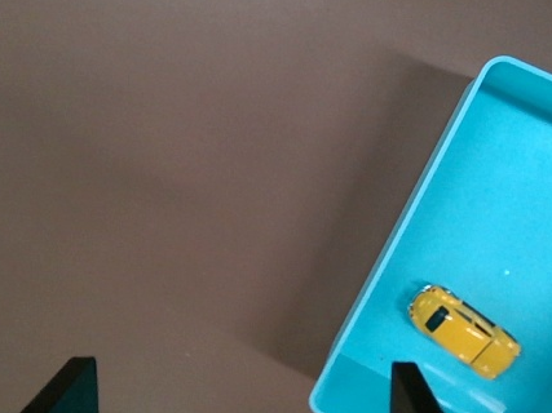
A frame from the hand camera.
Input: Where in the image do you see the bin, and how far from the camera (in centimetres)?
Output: (406, 253), 48.9 centimetres
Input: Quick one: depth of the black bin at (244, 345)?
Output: not found
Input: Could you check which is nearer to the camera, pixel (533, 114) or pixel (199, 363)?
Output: pixel (533, 114)
